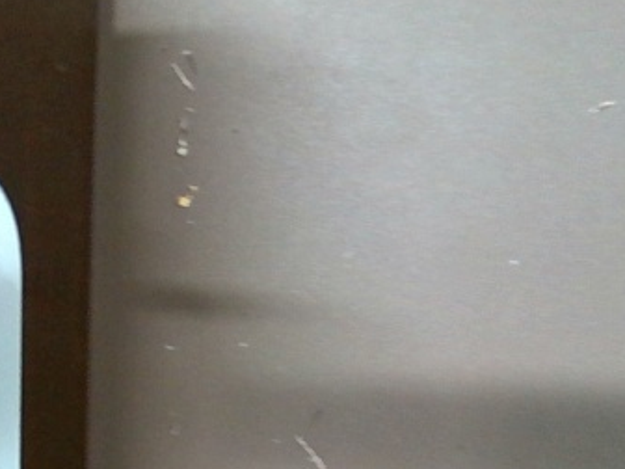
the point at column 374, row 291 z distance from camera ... 249mm.
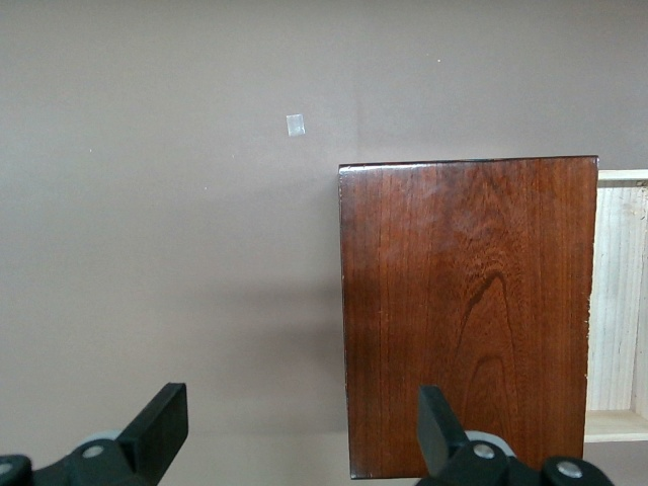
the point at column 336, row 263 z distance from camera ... 609mm.
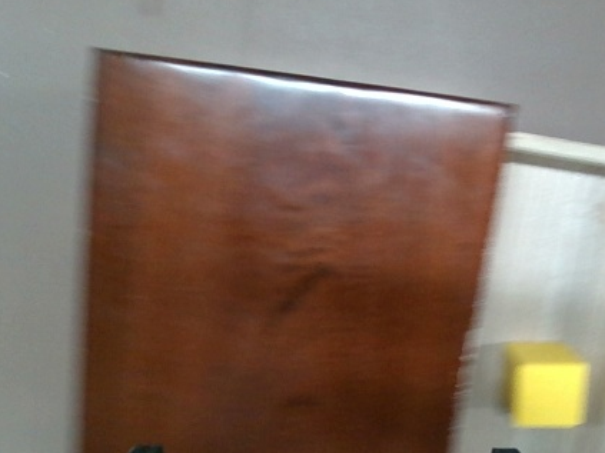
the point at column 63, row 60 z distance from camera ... 574mm.
